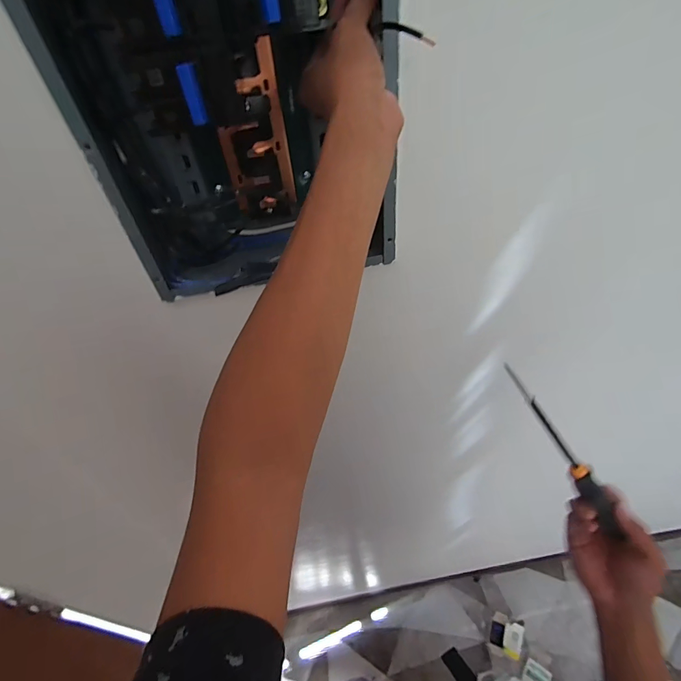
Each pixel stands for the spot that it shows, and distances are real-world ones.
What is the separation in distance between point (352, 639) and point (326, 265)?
5.721 ft

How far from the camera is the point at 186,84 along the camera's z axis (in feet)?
0.830

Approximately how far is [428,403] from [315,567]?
0.859 m

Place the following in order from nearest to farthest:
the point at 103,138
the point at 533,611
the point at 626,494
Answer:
the point at 103,138, the point at 533,611, the point at 626,494

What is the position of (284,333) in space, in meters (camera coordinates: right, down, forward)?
(-0.036, -0.004, 0.237)

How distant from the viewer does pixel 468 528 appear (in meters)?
1.556

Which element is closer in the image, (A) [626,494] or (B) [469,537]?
(B) [469,537]

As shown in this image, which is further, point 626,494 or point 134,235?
point 626,494

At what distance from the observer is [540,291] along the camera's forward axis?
7.140 ft

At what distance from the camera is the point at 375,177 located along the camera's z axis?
263 mm

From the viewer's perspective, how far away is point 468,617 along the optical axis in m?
1.469

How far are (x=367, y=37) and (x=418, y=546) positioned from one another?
1.738 metres

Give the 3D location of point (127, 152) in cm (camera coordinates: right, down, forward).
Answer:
(-19.0, -16.8, 33.0)

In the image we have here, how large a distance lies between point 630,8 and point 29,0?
85.3 centimetres

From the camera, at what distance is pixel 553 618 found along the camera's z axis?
4.620 feet

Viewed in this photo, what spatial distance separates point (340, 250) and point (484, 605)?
1796 millimetres

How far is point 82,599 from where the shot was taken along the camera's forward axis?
0.568 meters

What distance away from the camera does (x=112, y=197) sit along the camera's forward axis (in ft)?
1.022

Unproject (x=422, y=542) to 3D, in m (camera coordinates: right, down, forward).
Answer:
(0.349, 0.860, 1.575)

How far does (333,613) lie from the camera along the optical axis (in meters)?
1.545

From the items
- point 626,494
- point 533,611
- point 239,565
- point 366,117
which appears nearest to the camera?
point 239,565

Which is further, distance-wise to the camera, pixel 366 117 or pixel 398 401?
pixel 398 401
